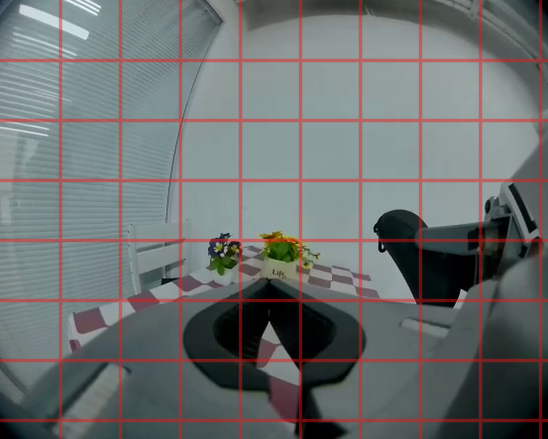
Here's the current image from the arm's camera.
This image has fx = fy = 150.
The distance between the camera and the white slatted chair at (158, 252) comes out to 25.5 in.
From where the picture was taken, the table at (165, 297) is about 12.0 in away.
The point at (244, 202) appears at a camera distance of 32.5 in.
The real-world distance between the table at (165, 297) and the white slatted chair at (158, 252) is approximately 18.7 in.
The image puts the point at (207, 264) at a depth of 36.8 in.
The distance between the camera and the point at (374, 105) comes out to 22.2 in.
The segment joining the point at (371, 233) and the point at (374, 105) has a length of 25.8 in.
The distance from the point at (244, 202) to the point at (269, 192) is 6.2 in.
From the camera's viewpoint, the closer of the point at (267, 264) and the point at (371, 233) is the point at (267, 264).
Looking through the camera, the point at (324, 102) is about 25.4 in away.
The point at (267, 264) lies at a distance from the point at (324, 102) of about 33.3 in.
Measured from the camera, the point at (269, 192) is 30.7 in away.
